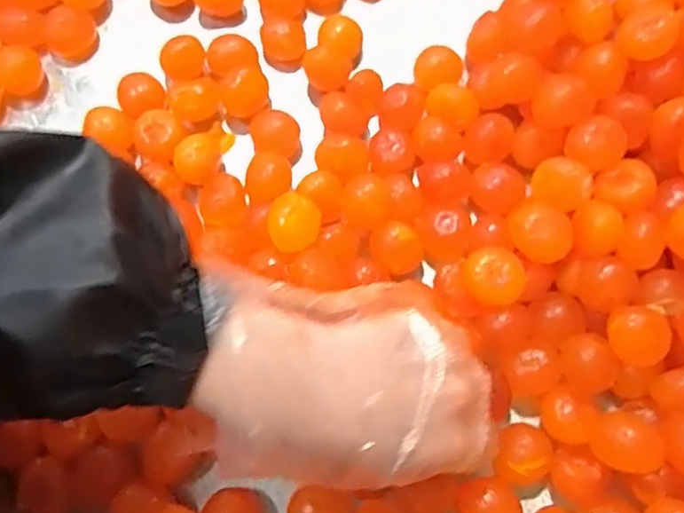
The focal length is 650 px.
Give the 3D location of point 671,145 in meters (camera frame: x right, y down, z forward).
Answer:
(0.181, -0.061, 0.354)

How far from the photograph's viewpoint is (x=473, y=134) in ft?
1.27

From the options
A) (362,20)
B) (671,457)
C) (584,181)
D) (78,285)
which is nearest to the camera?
(78,285)

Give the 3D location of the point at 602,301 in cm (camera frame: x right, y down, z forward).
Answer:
(13.7, 2.3, 33.8)

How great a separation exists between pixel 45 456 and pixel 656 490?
1.024 feet

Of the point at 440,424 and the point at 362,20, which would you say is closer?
the point at 440,424

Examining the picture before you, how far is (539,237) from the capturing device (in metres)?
0.34

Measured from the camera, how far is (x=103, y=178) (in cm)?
23.6

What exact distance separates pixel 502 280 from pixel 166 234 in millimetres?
176

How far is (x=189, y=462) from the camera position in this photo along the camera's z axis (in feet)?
1.11

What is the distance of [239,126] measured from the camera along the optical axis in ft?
1.36

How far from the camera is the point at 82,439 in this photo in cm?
34.0

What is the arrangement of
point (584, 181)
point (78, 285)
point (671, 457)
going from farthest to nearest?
point (584, 181), point (671, 457), point (78, 285)

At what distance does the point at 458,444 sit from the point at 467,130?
196 millimetres

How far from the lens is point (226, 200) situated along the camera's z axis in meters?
0.38

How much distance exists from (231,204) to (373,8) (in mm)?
179

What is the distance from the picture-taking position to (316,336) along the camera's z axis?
10.43 inches

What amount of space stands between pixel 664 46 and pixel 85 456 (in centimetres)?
38.4

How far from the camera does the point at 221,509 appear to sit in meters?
0.33

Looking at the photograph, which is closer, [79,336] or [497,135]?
[79,336]

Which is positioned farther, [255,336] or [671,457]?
[671,457]

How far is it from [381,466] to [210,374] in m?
0.08

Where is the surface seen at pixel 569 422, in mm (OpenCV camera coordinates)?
(118, 86, 336)
